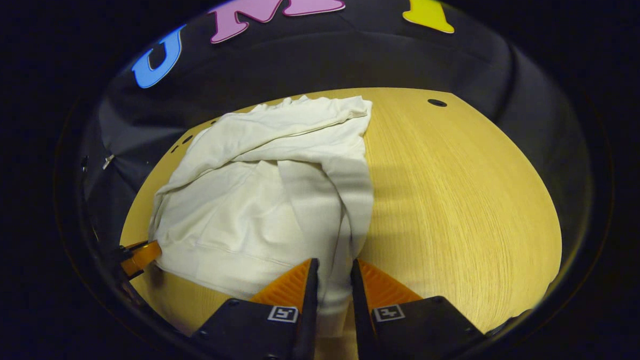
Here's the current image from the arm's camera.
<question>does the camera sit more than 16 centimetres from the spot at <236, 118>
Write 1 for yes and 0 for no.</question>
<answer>1</answer>
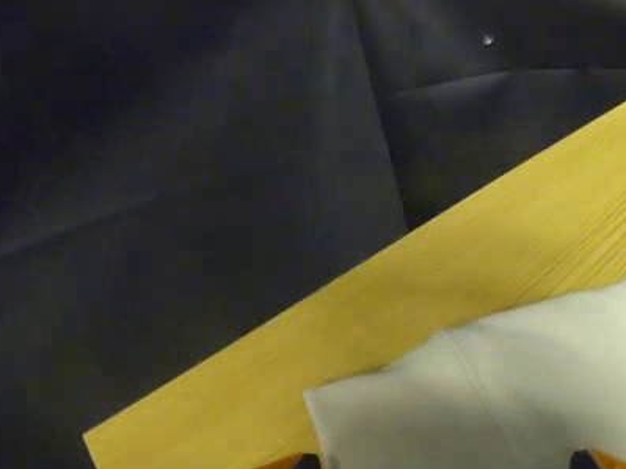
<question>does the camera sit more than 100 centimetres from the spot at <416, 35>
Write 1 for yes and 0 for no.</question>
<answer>0</answer>
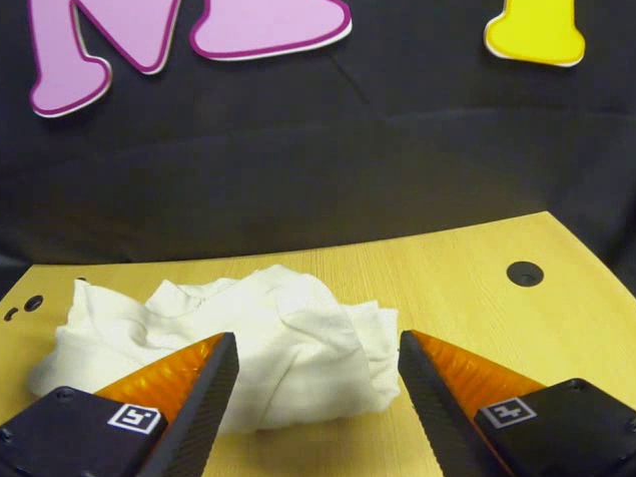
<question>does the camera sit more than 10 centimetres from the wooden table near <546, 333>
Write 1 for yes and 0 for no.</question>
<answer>1</answer>
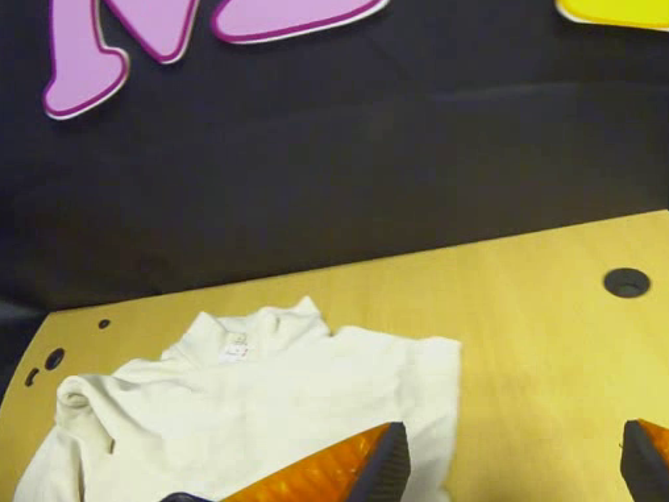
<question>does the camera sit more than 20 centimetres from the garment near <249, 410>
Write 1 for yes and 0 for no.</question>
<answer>1</answer>
